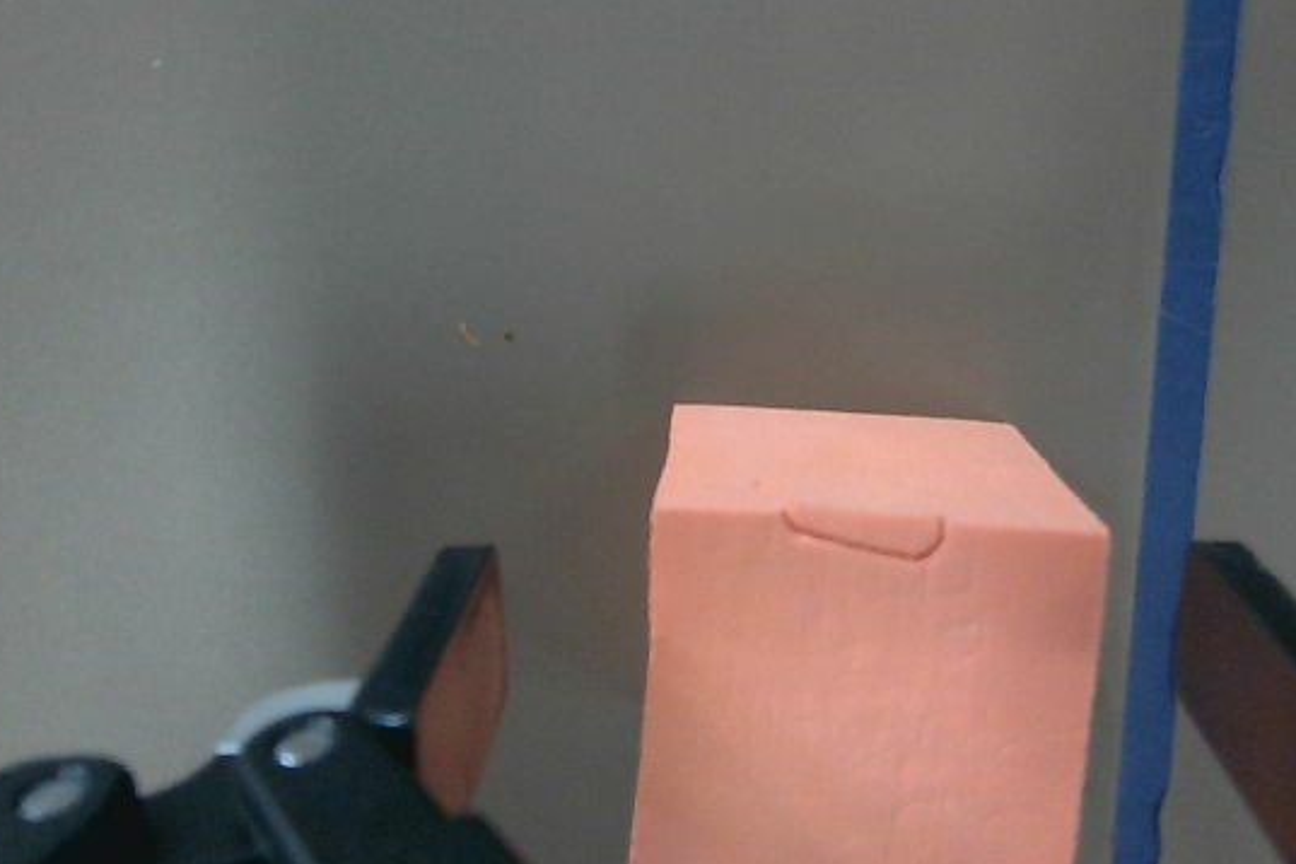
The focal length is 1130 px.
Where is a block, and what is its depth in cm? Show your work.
Position in the image: (877, 587)
Edges: (653, 642), (1094, 670)
Span in pixels = sqrt((1094 - 653)**2 + (670 - 642)**2) = 442 px
Real span ~ 5.7 cm
Depth = focal length * real span / span in pixels = 1130 * 5.7 / 442 = 14.6 cm
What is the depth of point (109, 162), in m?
0.196
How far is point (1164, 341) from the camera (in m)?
0.200
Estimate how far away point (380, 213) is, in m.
0.197
